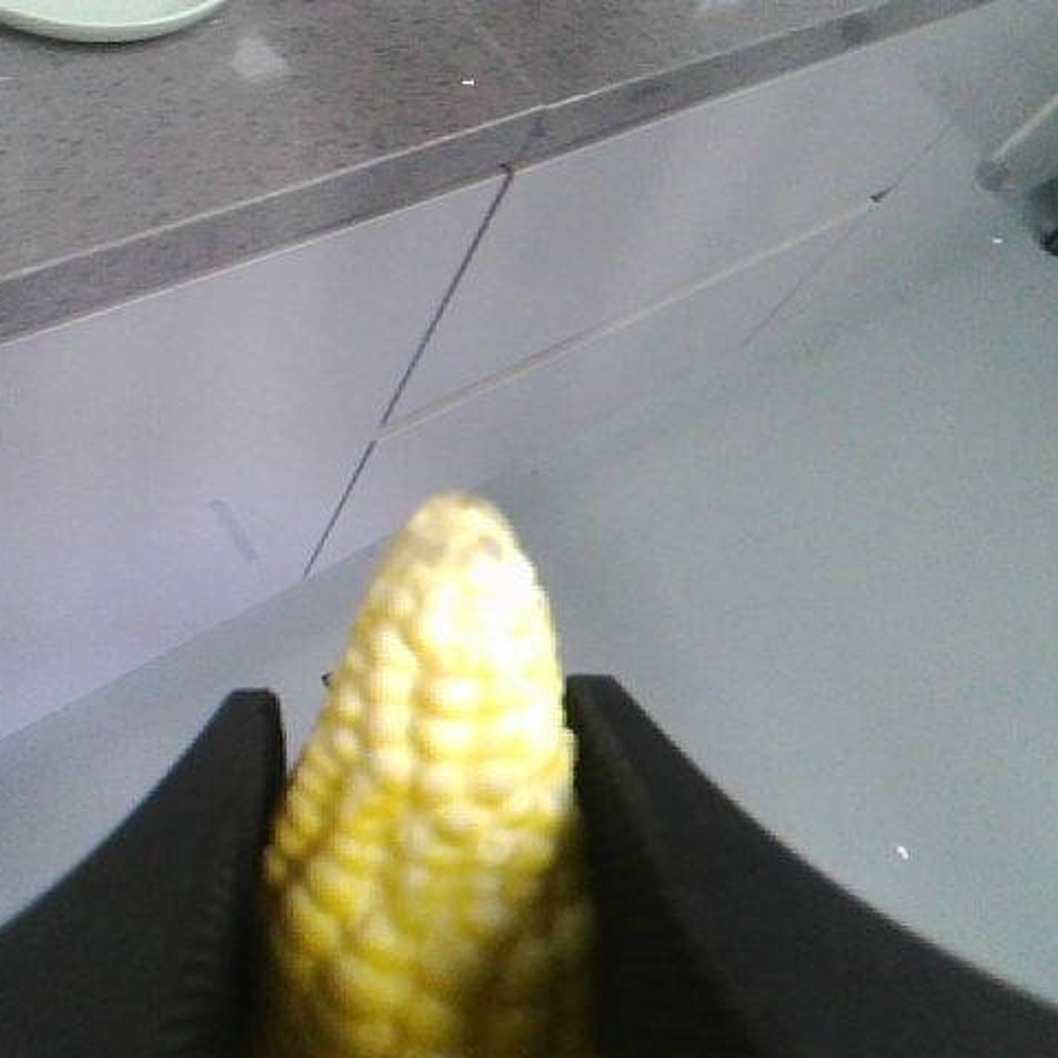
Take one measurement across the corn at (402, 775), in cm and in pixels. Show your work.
True size ≈ 2.4 cm
Opposite edges: (292, 775), (571, 775)
Apparent size = 571 - 292 = 279 px
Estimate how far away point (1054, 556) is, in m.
1.790
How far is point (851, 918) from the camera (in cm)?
7.2
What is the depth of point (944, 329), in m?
1.983
